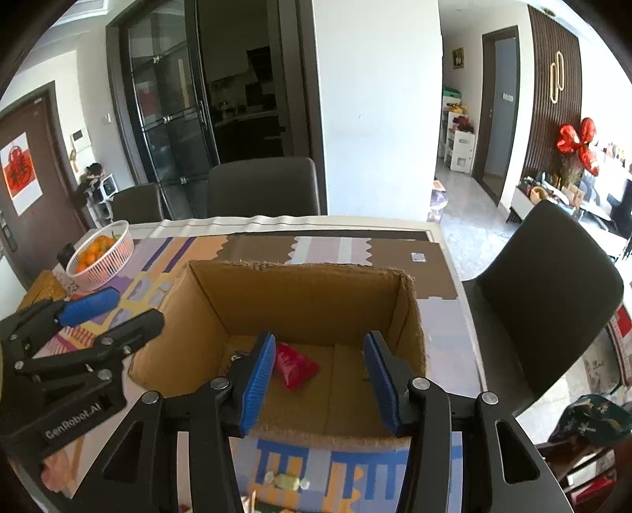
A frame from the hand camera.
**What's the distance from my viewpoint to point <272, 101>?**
274.5 cm.

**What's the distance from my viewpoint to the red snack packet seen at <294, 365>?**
27.6 cm.

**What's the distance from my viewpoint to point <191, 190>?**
160.3 cm.

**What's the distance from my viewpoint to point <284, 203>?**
67.3 cm.

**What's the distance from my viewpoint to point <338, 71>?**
84.6 cm.

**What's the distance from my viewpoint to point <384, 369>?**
8.6 cm.

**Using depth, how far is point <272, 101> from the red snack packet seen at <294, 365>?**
355.8 cm.

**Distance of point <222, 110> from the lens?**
287.9 cm.

